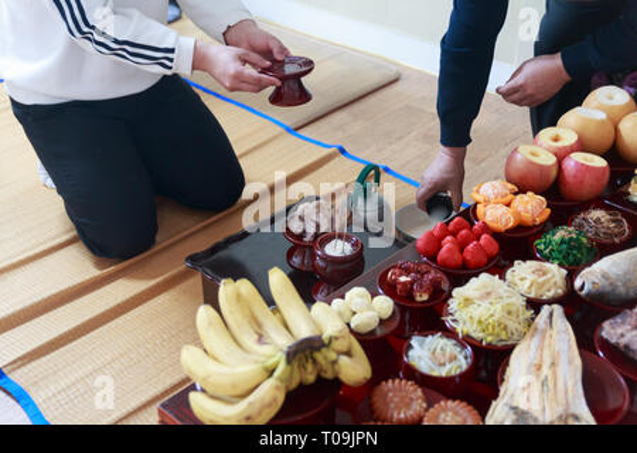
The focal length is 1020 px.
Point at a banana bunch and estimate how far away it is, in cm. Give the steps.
Position in the image: (265, 351)
Opposite edges: (186, 373), (348, 329)
Span in the image = √((348 − 186)² + (373 − 329)²) = 168 px
Physical span ≈ 25.2 cm
Distance = focal length × physical span / span in the image = 1020 × 25.2 / 168 = 153.0 cm
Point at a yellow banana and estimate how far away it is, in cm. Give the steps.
Position in the image: (242, 408)
Opposite edges: (194, 414), (285, 398)
Span in the image = √((285 − 194)² + (414 − 398)²) = 92 px
Physical span ≈ 13.1 cm
Distance = focal length × physical span / span in the image = 1020 × 13.1 / 92 = 145.2 cm
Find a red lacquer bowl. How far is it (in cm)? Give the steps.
Position in the image: (596, 388)
Opposite edges: (507, 357), (629, 401)
Span in the image = √((629 − 507)² + (401 − 357)²) = 130 px
Physical span ≈ 19.7 cm
Distance = focal length × physical span / span in the image = 1020 × 19.7 / 130 = 154.6 cm
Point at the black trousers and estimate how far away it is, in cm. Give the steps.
Position in the image: (133, 162)
Opposite edges: (40, 159), (238, 164)
Span in the image = √((238 − 40)² + (164 − 159)²) = 198 px
Physical span ≈ 51.0 cm
Distance = focal length × physical span / span in the image = 1020 × 51.0 / 198 = 262.7 cm
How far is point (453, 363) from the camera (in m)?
1.586
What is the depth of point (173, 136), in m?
2.696
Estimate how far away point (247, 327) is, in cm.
159.4
